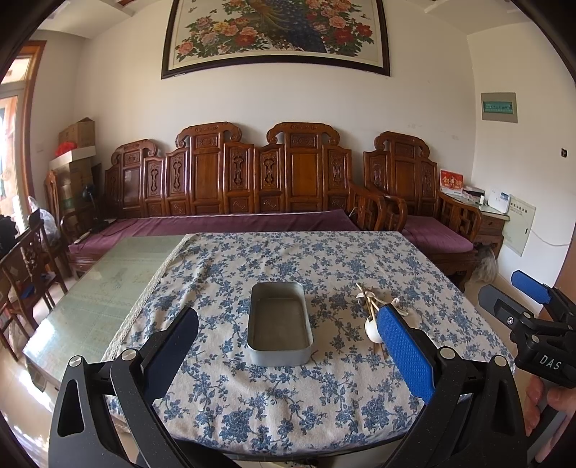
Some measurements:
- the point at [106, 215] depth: 148.6 cm.
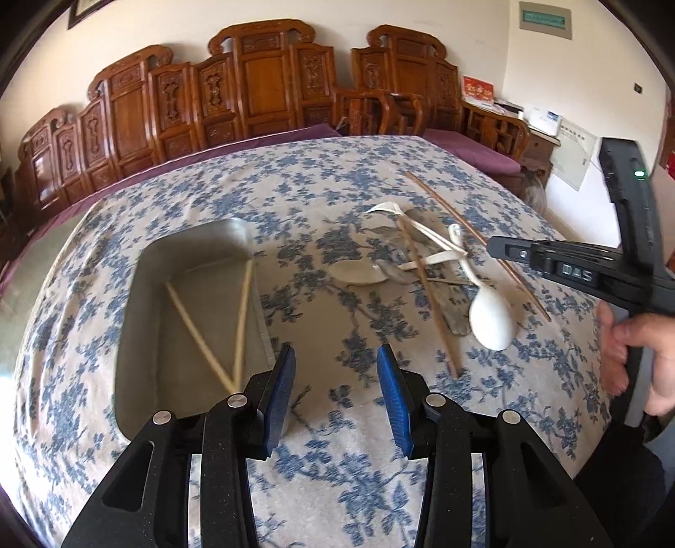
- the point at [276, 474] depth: 14.1 cm.
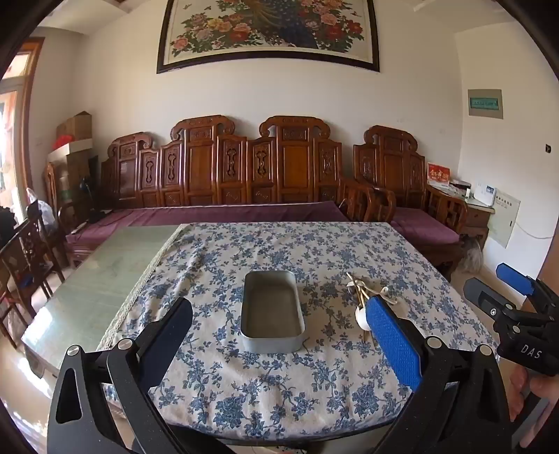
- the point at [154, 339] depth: 7.2 cm.
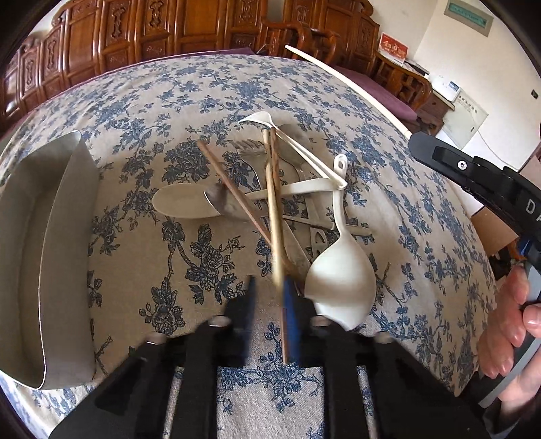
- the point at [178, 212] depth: 14.3 cm.
